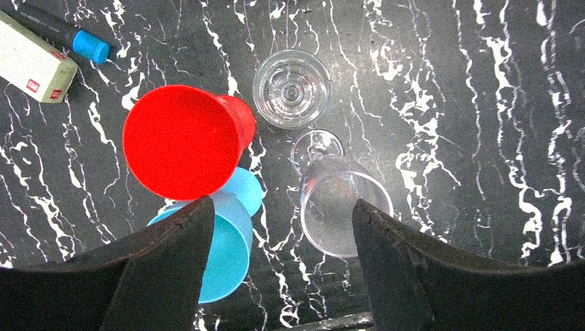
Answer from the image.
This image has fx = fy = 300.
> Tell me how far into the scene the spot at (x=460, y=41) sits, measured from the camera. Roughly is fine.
Maybe 348 mm.
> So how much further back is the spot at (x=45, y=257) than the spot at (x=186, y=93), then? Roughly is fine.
196 mm.
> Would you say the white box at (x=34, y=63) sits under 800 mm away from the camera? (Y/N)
Y
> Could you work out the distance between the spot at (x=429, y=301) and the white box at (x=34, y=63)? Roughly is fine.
They're about 430 mm apart.
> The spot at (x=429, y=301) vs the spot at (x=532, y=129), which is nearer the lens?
The spot at (x=429, y=301) is closer to the camera.
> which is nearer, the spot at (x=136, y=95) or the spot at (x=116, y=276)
the spot at (x=116, y=276)
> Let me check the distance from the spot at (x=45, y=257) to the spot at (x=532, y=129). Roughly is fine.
Just about 670 mm.
